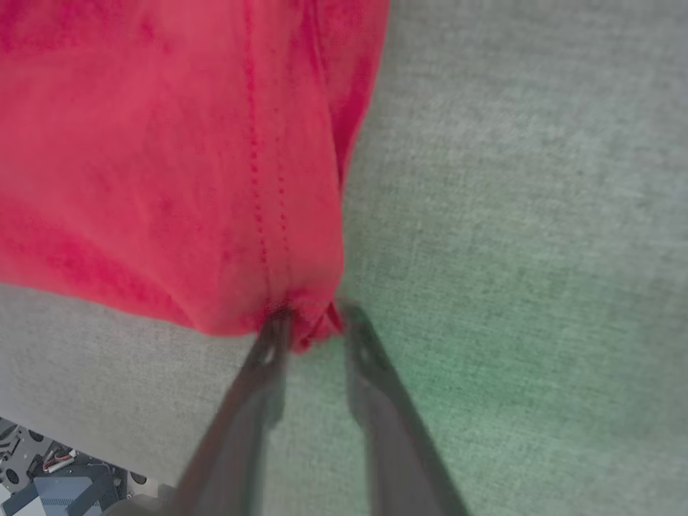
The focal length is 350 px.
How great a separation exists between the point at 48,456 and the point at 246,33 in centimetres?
57.3

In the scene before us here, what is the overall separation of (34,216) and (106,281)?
0.03 metres

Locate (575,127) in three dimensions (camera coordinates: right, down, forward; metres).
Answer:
(0.052, -0.029, 0.083)

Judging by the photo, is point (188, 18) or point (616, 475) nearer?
point (188, 18)

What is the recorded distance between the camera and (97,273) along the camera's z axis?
0.353 ft

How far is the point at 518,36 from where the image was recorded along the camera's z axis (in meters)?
0.08

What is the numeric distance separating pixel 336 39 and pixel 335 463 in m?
0.12

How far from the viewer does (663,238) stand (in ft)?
0.28

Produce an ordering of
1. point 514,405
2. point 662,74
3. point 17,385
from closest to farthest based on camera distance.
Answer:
point 662,74
point 514,405
point 17,385

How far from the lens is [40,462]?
0.41m

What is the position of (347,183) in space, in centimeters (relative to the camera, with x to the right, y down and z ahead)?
(0.1, -1.9, 8.9)

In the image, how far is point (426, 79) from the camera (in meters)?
0.08

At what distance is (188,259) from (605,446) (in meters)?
0.12

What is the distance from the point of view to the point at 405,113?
0.08 metres

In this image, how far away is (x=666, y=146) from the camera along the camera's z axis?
82 mm

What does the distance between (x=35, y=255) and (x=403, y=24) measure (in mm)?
133

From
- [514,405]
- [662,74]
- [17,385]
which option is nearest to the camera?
[662,74]

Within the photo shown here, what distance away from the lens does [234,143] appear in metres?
0.08

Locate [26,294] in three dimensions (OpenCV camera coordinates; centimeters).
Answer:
(-11.8, 1.4, 11.9)

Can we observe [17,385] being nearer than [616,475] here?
No

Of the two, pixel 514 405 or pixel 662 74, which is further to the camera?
pixel 514 405

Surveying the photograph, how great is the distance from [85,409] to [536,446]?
0.526 feet

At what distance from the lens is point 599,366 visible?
95mm
